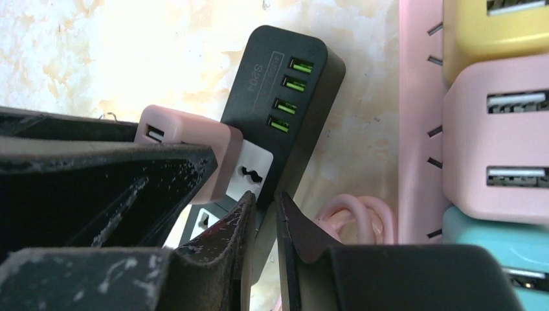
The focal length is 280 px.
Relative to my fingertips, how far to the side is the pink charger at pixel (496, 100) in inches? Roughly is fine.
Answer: 2 inches right
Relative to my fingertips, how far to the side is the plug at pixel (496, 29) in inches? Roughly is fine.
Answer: 2 inches right
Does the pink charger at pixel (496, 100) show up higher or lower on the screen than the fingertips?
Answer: higher
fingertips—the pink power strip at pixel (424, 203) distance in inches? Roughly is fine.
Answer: 3 inches
